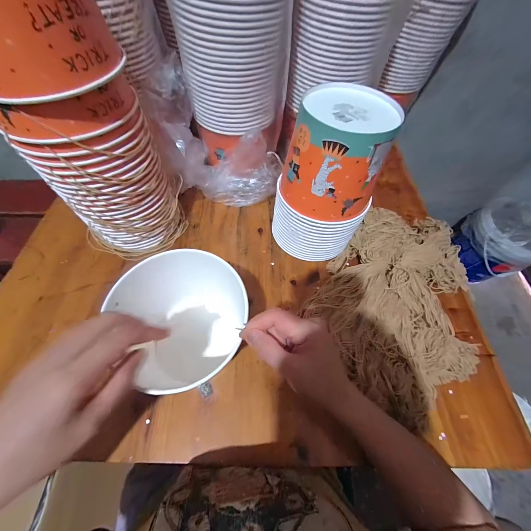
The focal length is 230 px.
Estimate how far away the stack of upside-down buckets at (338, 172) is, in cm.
39.5
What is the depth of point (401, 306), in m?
0.381
